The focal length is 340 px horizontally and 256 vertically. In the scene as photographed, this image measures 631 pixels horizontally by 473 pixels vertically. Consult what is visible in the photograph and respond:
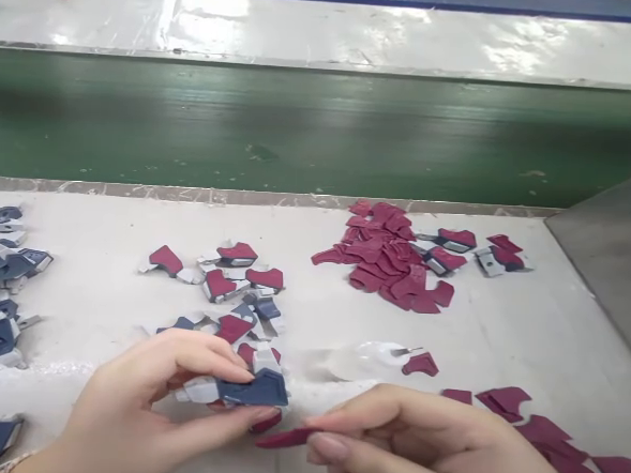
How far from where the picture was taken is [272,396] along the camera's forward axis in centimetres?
17.1

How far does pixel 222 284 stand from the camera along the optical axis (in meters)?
0.299

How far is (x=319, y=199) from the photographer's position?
44.3 cm

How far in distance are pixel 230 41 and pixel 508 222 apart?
2.043 feet

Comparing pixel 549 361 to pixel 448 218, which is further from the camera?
pixel 448 218

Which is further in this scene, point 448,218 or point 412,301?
point 448,218

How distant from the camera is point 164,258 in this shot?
0.966 ft

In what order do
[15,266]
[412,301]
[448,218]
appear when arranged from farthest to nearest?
1. [448,218]
2. [412,301]
3. [15,266]

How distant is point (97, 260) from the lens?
0.927ft

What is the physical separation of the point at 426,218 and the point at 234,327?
30.3 centimetres

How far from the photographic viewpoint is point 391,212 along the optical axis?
1.488 feet

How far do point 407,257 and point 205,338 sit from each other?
28.2cm

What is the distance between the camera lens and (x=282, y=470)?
22.9cm

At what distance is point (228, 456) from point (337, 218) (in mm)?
326

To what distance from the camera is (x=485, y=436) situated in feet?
0.537

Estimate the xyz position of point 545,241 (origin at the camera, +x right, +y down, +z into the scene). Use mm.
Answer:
(243, 15, 511)

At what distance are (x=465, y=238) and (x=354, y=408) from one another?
0.324m

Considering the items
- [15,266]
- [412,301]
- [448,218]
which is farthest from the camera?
[448,218]

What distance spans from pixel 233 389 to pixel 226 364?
0.025 m

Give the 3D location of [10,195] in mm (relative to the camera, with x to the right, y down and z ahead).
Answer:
(-329, -69, 294)

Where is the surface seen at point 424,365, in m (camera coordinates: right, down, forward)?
(0.091, 0.152, 0.336)

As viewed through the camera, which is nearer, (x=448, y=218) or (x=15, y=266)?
(x=15, y=266)

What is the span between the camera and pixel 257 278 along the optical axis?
321 mm
